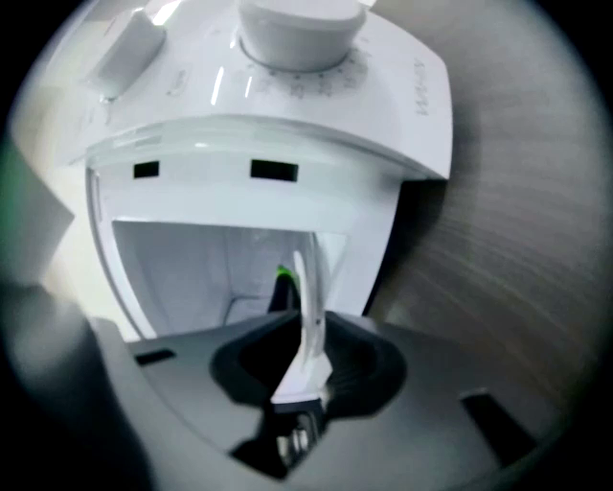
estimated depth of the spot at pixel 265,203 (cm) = 7.4
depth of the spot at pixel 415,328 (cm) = 8.0
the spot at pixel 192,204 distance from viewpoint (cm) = 6.5
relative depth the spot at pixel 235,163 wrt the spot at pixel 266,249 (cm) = -29.8
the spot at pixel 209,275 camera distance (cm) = 26.6
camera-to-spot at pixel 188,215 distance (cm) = 6.6
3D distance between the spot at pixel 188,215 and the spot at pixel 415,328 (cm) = 16.2
